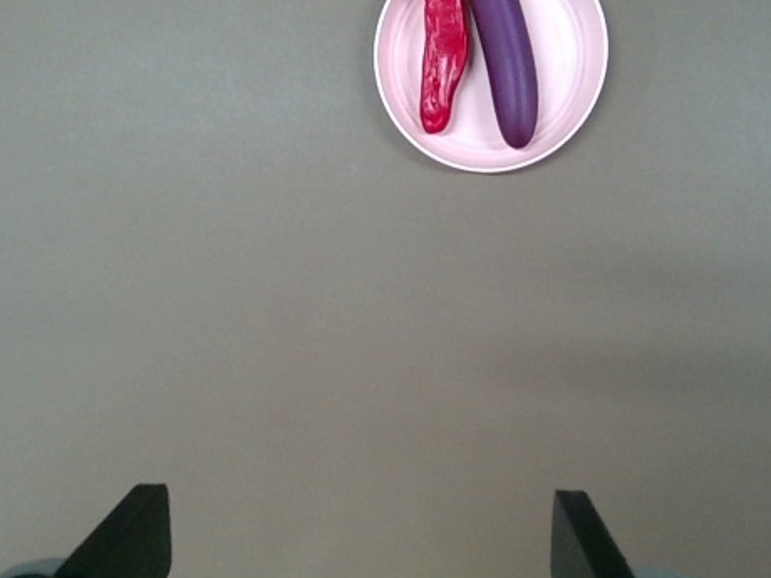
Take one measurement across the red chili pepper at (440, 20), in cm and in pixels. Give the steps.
Physical size ≈ 3.5 cm
Endpoints: (425, 21), (466, 19)
Size in the image = √((466 − 425)² + (21 − 19)²) = 41 px
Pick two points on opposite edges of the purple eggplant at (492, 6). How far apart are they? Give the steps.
Physical size ≈ 3.7 cm
Endpoints: (473, 12), (518, 0)
Size in the image = √((518 − 473)² + (12 − 0)²) = 47 px
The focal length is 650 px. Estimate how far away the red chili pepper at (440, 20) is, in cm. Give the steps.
Depth = focal length × physical size / size in the image = 650 × 3.5 / 41 = 55.5 cm
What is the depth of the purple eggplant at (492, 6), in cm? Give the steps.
Depth = focal length × physical size / size in the image = 650 × 3.7 / 47 = 51.2 cm
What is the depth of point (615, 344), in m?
0.611
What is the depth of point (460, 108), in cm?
57.9
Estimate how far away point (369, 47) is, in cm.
58.4
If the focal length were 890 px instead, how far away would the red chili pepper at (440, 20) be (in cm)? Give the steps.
Depth = focal length × physical size / size in the image = 890 × 3.5 / 41 = 76.0 cm
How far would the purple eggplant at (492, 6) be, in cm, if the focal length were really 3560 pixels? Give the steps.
Depth = focal length × physical size / size in the image = 3560 × 3.7 / 47 = 280.3 cm
